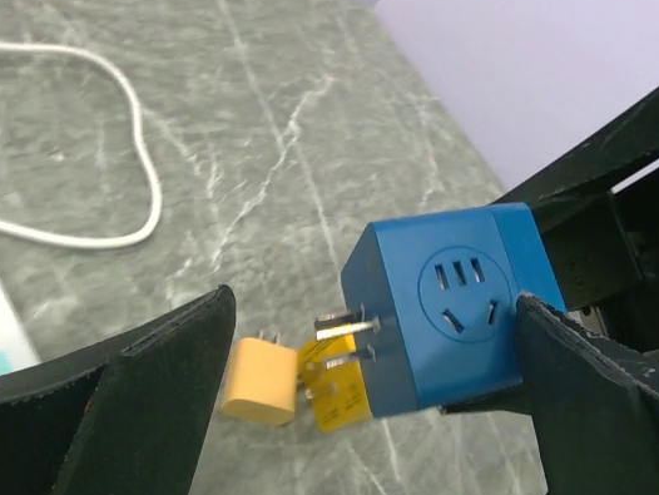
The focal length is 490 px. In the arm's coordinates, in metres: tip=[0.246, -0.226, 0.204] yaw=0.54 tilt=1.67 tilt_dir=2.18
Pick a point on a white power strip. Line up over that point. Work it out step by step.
White power strip: at (14, 354)
Spot straight below the gripper: (373, 303)
Error right in the picture ≈ -0.090 m
Error up in the picture ≈ 0.028 m, after correcting for the viewing angle (in raw pixels, the point is below the landing spot)
Picture right, in the arm's axes = (cos(yaw), sin(yaw)) = (cos(0.54), sin(0.54)) = (0.858, 0.514)
Picture up, in the arm's axes = (-sin(yaw), cos(yaw)) = (-0.514, 0.858)
Move = error right × picture right + error up × picture up = -0.090 × (0.858, 0.514) + 0.028 × (-0.514, 0.858) = (-0.092, -0.022) m
Goal = tip + move = (0.246, -0.226) + (-0.092, -0.022) = (0.154, -0.248) m
Length of the move = √((-0.092)² + (-0.022)²) = 0.095 m
Lined up before moving (within 0.02 m)? 0.095 ≥ 0.02, so no
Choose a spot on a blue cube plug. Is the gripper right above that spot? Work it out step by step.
Blue cube plug: at (440, 278)
Spot straight below the gripper: (373, 303)
Error right in the picture ≈ 0.014 m
Error up in the picture ≈ 0.008 m
Picture right, in the arm's axes = (cos(yaw), sin(yaw)) = (cos(0.54), sin(0.54)) = (0.858, 0.514)
Picture up, in the arm's axes = (-sin(yaw), cos(yaw)) = (-0.514, 0.858)
Move = error right × picture right + error up × picture up = 0.014 × (0.858, 0.514) + 0.008 × (-0.514, 0.858) = (0.008, 0.014) m
Goal = tip + move = (0.246, -0.226) + (0.008, 0.014) = (0.254, -0.212) m
Length of the move = √(0.008² + 0.014²) = 0.016 m
Lined up (within 0.02 m)? 0.016 < 0.02, so yes
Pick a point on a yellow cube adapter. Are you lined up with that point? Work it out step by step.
Yellow cube adapter: at (262, 367)
Spot straight below the gripper: (373, 303)
Error right in the picture ≈ 0.027 m, after correcting for the viewing angle (in raw pixels, the point is left of the landing spot)
Error up in the picture ≈ 0.071 m, after correcting for the viewing angle (in raw pixels, the point is below the landing spot)
Picture right, in the arm's axes = (cos(yaw), sin(yaw)) = (cos(0.54), sin(0.54)) = (0.858, 0.514)
Picture up, in the arm's axes = (-sin(yaw), cos(yaw)) = (-0.514, 0.858)
Move = error right × picture right + error up × picture up = 0.027 × (0.858, 0.514) + 0.071 × (-0.514, 0.858) = (-0.013, 0.075) m
Goal = tip + move = (0.246, -0.226) + (-0.013, 0.075) = (0.233, -0.151) m
Length of the move = √((-0.013)² + 0.075²) = 0.076 m
Lined up (within 0.02 m)? 0.076 ≥ 0.02, so no
